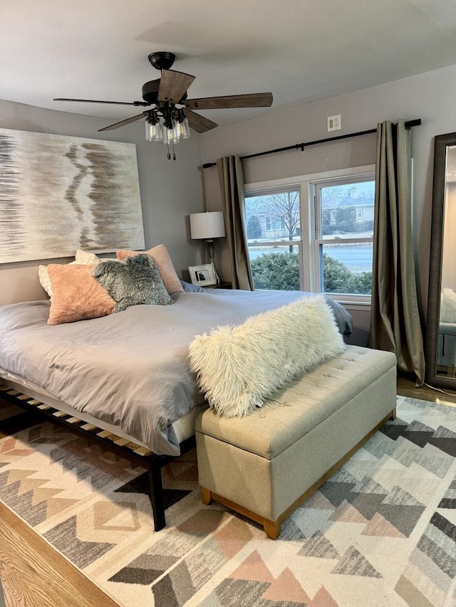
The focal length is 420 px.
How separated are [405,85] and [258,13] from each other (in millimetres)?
1655

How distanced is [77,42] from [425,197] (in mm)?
2633

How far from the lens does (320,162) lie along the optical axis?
3797mm

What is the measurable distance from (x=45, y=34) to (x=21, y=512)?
2.46 meters

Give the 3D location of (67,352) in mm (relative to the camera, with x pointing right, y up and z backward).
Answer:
(-856, -262, -2238)

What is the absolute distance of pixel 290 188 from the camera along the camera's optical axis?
4.09m

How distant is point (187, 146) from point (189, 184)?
1.32 ft

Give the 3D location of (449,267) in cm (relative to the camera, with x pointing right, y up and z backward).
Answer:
(167, 27, -315)

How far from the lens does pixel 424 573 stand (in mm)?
1552

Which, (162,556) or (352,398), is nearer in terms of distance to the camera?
(162,556)

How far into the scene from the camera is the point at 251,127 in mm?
4184

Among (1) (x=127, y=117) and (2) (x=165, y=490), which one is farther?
(1) (x=127, y=117)

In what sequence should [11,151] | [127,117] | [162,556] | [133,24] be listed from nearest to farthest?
[162,556] → [133,24] → [11,151] → [127,117]

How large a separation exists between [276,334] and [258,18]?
165cm

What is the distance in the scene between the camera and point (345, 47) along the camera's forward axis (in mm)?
2621

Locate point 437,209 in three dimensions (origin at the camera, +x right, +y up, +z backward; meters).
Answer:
(1.56, 0.70, -3.14)

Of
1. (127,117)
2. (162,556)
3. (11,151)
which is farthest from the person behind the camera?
(127,117)

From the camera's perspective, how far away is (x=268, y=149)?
13.5 feet

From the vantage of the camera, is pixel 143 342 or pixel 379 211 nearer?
pixel 143 342

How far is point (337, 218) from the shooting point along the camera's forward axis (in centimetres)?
389

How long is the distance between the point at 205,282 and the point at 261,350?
8.10 feet

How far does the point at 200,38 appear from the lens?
2.37 m

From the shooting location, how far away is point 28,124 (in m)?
3.36
